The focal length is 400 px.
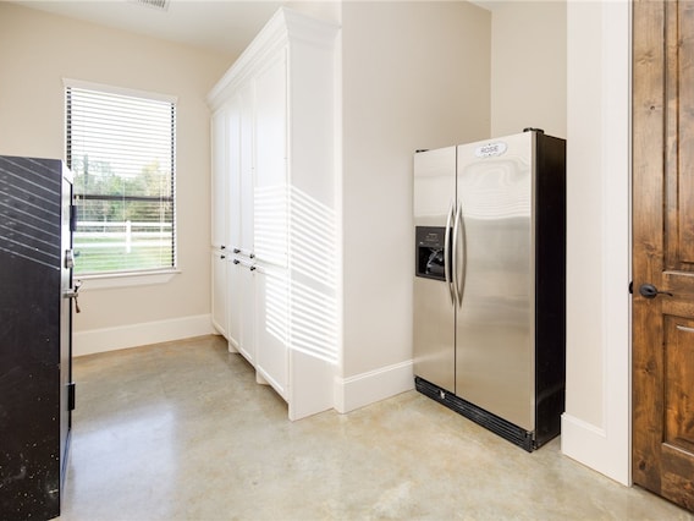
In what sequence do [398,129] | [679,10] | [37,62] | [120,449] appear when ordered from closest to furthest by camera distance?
[679,10] → [120,449] → [398,129] → [37,62]

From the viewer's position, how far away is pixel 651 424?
5.79 feet

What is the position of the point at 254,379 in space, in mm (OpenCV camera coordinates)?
(-733, 951, 3235)

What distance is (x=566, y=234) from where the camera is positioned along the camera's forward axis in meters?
2.21

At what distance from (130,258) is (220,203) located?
1062 mm

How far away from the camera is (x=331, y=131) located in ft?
8.74

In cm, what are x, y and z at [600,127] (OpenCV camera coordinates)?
(122, -64, 189)

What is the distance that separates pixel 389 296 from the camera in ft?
9.36

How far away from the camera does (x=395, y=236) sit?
2.87m

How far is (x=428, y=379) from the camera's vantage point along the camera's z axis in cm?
282

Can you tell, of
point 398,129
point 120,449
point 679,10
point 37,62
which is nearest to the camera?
point 679,10

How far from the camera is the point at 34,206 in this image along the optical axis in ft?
5.43

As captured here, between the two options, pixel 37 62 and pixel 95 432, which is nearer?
pixel 95 432

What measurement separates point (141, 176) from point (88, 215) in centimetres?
61

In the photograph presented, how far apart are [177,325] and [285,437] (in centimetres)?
246

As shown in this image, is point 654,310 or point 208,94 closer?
point 654,310

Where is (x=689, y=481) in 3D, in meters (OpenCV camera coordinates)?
(1.45, 0.93, 1.64)

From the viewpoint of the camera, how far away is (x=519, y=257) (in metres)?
2.16

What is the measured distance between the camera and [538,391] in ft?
7.08

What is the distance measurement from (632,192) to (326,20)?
83.1 inches

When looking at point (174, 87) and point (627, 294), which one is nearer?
point (627, 294)

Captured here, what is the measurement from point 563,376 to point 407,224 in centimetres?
140

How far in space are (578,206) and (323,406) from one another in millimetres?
1955
